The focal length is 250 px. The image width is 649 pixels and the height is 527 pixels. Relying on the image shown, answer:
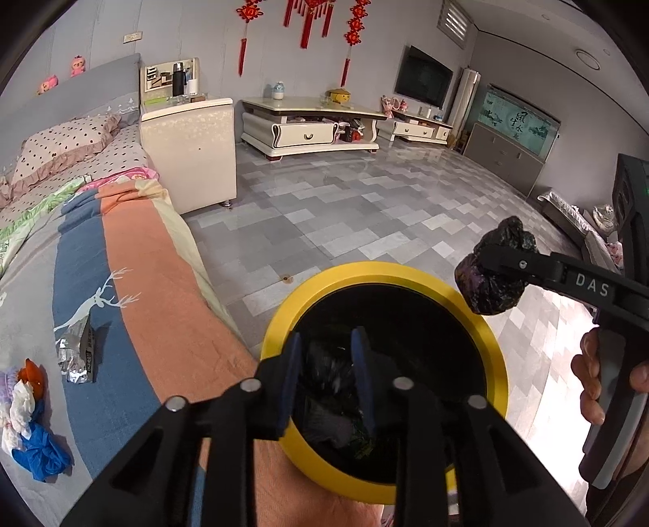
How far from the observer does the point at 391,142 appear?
9.879ft

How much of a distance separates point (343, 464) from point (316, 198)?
141.0cm

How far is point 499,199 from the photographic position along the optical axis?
2.447m

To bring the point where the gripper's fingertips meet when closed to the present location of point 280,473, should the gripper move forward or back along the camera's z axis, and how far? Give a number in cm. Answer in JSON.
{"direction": "forward", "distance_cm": 2.9}

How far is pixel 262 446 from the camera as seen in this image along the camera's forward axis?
0.174 meters

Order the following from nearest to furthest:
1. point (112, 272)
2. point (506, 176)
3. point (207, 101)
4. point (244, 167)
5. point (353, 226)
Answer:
point (112, 272)
point (207, 101)
point (353, 226)
point (244, 167)
point (506, 176)

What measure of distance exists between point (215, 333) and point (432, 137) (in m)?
4.506

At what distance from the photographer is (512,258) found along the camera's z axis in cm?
13.2

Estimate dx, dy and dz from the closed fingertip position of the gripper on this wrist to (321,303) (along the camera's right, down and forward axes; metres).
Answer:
(-0.003, -0.006, 0.146)

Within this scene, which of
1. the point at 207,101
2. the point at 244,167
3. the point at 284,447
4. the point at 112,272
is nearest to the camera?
the point at 284,447

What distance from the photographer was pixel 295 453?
0.154 metres

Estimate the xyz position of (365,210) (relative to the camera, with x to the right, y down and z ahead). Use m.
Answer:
(0.254, -0.405, 1.478)

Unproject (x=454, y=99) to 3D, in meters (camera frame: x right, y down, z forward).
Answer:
(2.535, -3.440, 3.424)

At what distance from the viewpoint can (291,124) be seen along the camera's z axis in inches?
64.97

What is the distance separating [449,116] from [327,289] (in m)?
5.260

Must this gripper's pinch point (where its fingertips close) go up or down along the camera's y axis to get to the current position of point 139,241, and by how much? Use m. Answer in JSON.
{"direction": "up", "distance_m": 0.090}

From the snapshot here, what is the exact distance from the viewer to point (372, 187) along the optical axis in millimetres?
1751

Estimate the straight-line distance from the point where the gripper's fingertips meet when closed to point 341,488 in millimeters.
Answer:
125

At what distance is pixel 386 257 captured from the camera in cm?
119.1

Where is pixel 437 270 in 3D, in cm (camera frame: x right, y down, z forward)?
(57.9, -3.0, 119.0)

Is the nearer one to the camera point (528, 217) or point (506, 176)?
point (528, 217)

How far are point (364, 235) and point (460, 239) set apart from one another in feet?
2.351

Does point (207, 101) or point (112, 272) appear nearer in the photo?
point (112, 272)

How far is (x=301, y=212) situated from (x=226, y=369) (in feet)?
3.956

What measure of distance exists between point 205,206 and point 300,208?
532 mm

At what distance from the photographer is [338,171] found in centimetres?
185.0
